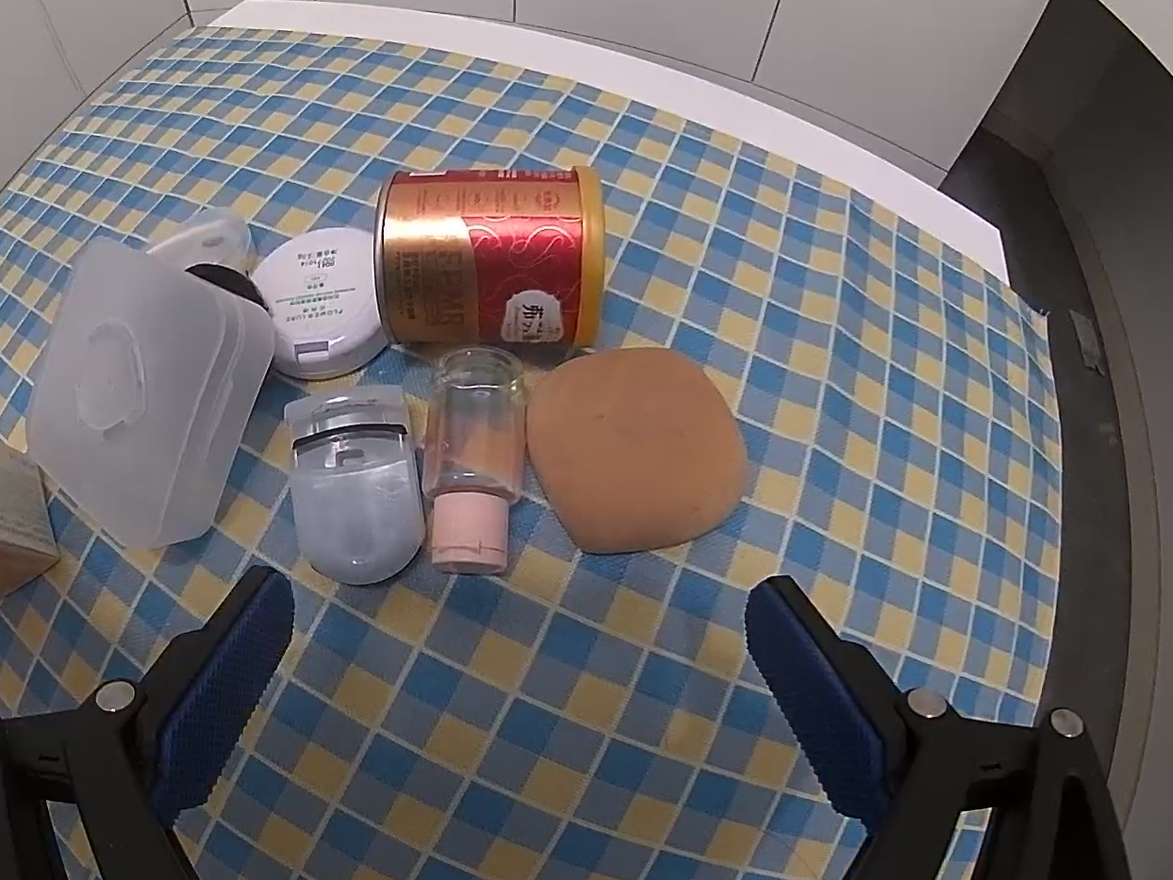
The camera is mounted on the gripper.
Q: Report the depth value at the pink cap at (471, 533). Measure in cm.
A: The depth is 14.3 cm.
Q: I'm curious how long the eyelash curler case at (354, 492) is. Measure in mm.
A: It's about 55 mm long.
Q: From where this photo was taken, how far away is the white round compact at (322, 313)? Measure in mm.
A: Close to 175 mm.
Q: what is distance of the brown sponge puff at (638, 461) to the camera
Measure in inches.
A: The depth is 6.2 in.
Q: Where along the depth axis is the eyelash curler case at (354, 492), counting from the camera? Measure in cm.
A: It's roughly 15.1 cm from the lens.
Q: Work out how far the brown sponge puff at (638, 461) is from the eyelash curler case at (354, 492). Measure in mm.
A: Best guess: 78 mm.
